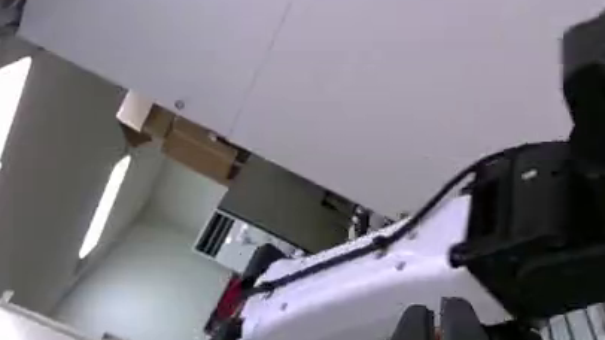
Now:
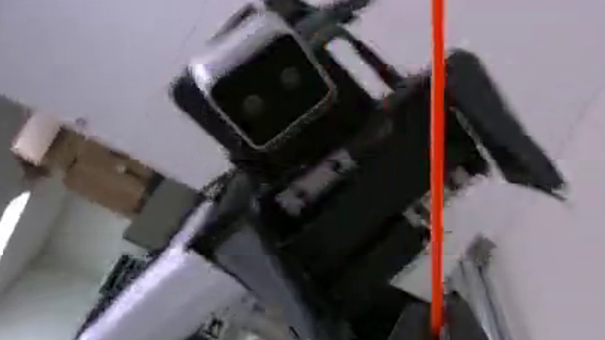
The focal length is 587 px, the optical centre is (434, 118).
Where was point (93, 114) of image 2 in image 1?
[190, 96]
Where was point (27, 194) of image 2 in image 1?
[130, 157]
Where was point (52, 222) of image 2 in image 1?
[153, 183]
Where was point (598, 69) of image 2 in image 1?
out of view
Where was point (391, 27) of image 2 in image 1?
[494, 1]
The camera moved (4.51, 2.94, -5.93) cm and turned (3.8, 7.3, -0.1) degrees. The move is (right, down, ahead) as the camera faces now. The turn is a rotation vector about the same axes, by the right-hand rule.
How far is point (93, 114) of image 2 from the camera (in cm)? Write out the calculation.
In image 1: (190, 96)
Lens distortion: small
With the camera's turn undone = (190, 96) rotated by (-3.8, -7.3, 0.1) degrees = (97, 134)
Disparity in y = 134 - 114 = 20 px
Pixels from centre = 134 - 118 = 16 px
Depth = (focal length × move down - pixels from centre × move ahead) / disparity = (587 × 2.94 - 16 × (-5.93)) / 20 = (1725.78 - (-94.88)) / 20 = 1820.66 / 20 = 91.0 cm
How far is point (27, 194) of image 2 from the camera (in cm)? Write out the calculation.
In image 1: (130, 157)
Lens distortion: small
With the camera's turn undone = (130, 157) rotated by (-3.8, -7.3, 0.1) degrees = (25, 200)
Disparity in y = 200 - 194 = 6 px, too small to triangulate
Depth by eye ≈ 465.7 cm
